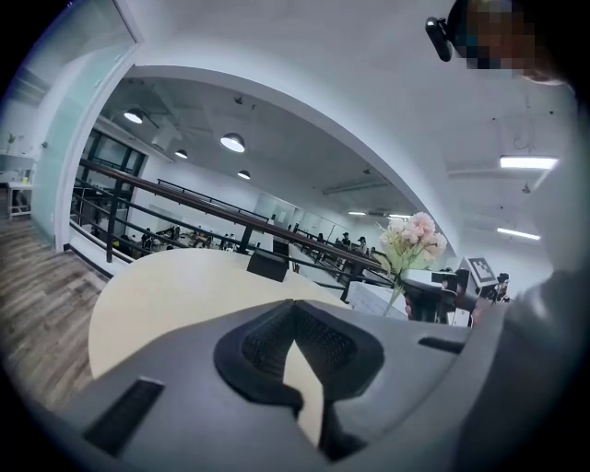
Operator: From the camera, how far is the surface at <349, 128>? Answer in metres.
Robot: around 1.176 m
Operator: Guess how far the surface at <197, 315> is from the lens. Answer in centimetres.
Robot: around 30.0 cm
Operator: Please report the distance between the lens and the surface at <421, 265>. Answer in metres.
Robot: around 0.204 m
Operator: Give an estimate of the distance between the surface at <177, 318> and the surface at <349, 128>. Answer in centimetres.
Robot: around 181.5 cm
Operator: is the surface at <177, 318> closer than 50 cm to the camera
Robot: yes
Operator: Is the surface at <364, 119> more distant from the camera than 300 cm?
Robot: no
